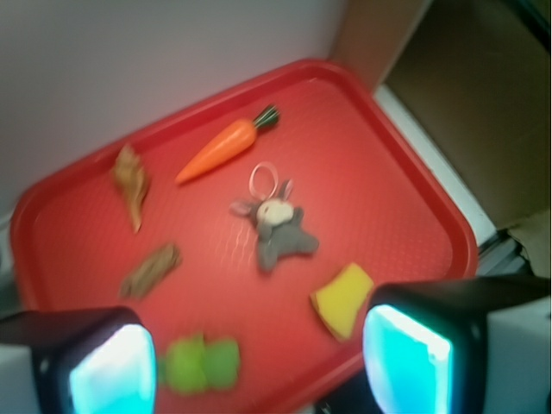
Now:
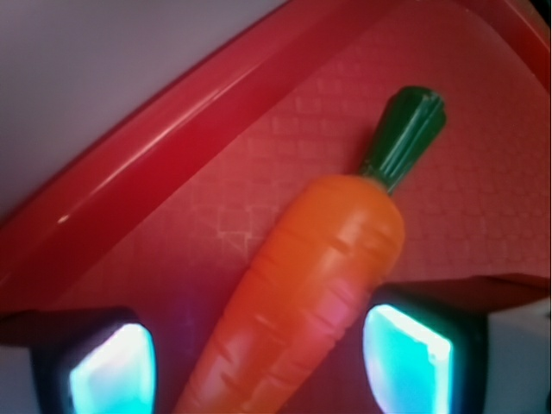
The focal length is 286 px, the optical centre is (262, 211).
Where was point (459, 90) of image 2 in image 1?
[312, 109]
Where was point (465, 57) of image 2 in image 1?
[322, 98]
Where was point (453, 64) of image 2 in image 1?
[314, 100]
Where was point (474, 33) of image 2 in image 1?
[332, 91]
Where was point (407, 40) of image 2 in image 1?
[299, 90]
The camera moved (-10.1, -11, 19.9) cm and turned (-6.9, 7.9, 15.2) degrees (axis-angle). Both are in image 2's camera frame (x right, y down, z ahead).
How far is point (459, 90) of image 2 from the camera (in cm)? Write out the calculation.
Same point in image 1: (312, 109)
Lens distortion: too large to triangulate
Depth by eye ≈ 10.6 cm
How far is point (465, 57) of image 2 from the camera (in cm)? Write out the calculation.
Same point in image 1: (322, 98)
Lens distortion: too large to triangulate
Depth by eye ≈ 11.0 cm
